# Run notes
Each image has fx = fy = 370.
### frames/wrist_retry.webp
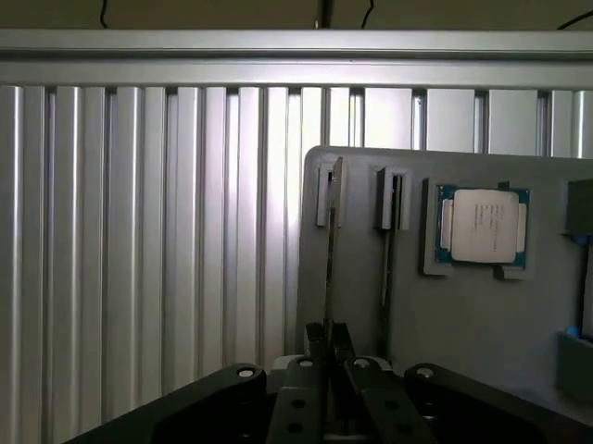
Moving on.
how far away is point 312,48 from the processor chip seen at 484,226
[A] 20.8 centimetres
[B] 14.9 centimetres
[B] 14.9 centimetres
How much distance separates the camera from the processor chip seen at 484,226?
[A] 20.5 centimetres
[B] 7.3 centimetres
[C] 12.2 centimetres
[A] 20.5 centimetres
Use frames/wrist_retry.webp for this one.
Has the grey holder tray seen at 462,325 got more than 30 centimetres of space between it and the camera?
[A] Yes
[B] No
[B] No
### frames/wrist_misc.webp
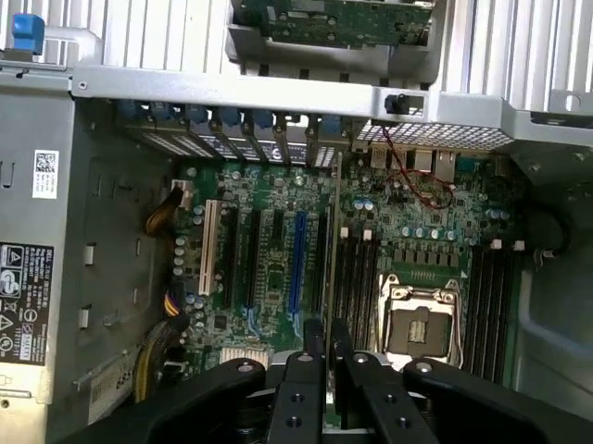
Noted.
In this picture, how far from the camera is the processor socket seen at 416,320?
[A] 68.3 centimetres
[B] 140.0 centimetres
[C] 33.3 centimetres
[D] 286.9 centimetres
[C] 33.3 centimetres
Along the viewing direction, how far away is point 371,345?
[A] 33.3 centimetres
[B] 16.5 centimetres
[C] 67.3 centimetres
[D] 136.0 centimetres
[A] 33.3 centimetres
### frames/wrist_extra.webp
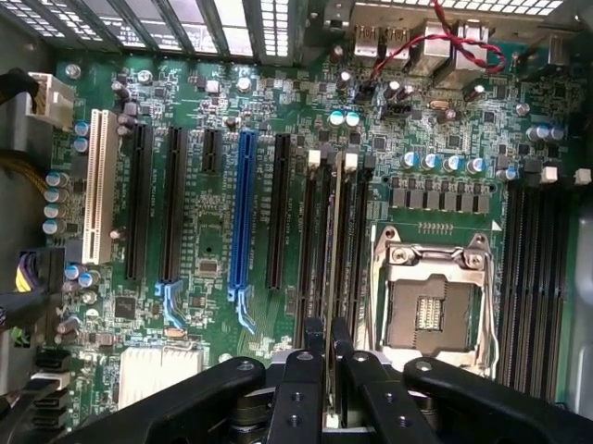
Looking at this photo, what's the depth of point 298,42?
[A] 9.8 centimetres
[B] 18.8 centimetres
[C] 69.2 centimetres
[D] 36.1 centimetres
[B] 18.8 centimetres
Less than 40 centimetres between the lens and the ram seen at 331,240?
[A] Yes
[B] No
[A] Yes
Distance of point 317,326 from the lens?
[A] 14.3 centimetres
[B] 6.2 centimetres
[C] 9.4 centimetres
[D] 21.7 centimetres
[A] 14.3 centimetres
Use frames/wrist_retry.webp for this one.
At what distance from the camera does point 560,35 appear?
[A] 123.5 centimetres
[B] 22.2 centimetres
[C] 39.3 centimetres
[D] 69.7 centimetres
[B] 22.2 centimetres
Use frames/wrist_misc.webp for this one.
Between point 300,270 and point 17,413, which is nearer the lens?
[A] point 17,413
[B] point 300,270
[A] point 17,413
